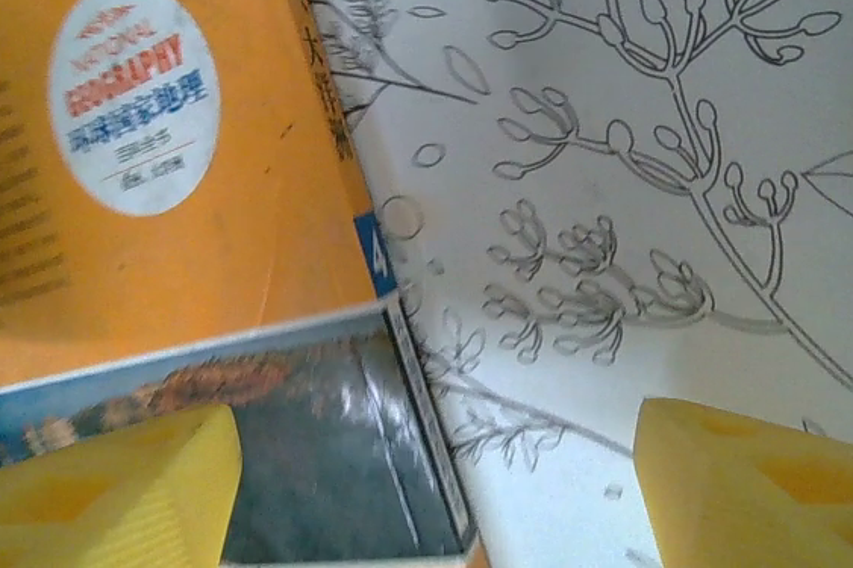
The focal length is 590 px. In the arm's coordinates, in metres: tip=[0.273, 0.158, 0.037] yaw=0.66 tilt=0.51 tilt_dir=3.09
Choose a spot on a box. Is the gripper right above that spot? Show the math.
Box: pixel (155, 197)
Going straight down, the gripper lands at: (483, 374)
Error right in the picture ≈ -0.068 m
Error up in the picture ≈ 0.035 m
Picture right, in the arm's axes = (cos(yaw), sin(yaw)) = (cos(0.66), sin(0.66)) = (0.790, 0.613)
Picture up, in the arm's axes = (-sin(yaw), cos(yaw)) = (-0.613, 0.790)
Move = error right · picture right + error up · picture up = -0.068 · (0.790, 0.613) + 0.035 · (-0.613, 0.790) = (-0.075, -0.014) m
Target = tip + move = (0.273, 0.158) + (-0.075, -0.014) = (0.198, 0.144) m
Length of the move = √((-0.075)² + (-0.014)²) = 0.076 m
Lined up (within 0.02 m)? 0.076 ≥ 0.02, so no
